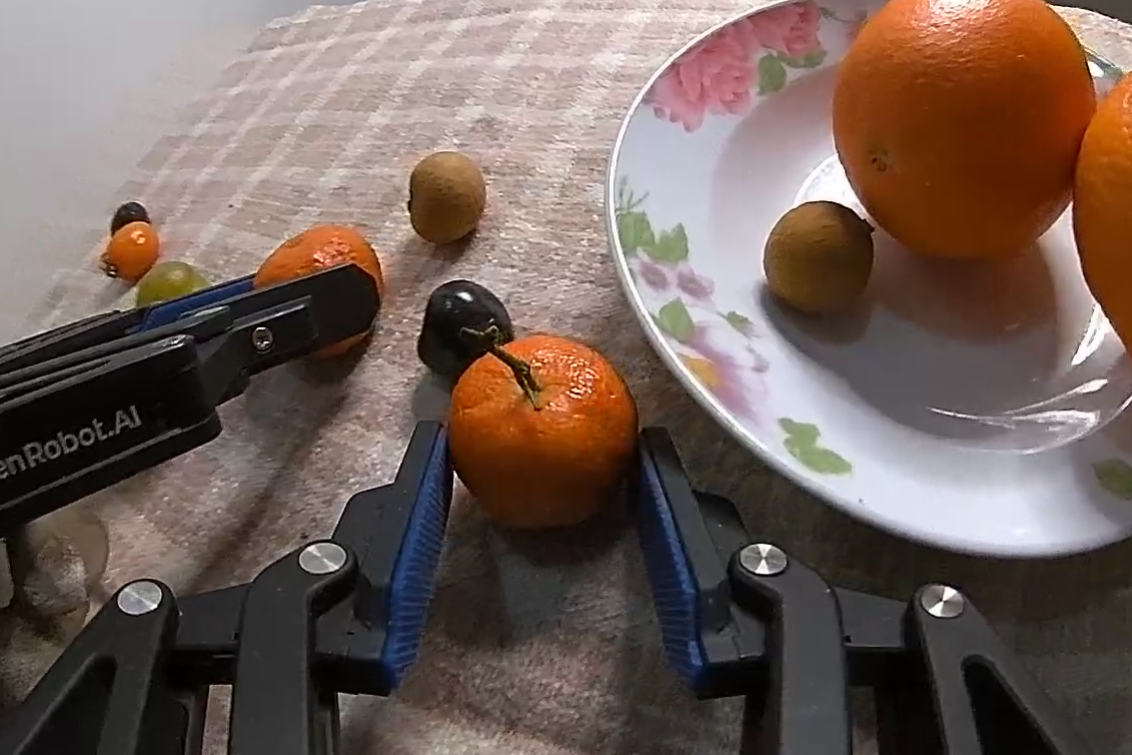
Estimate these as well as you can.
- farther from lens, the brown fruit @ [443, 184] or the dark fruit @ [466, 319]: The brown fruit.
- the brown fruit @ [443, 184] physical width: 2.3 cm.
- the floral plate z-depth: 10.6 cm.
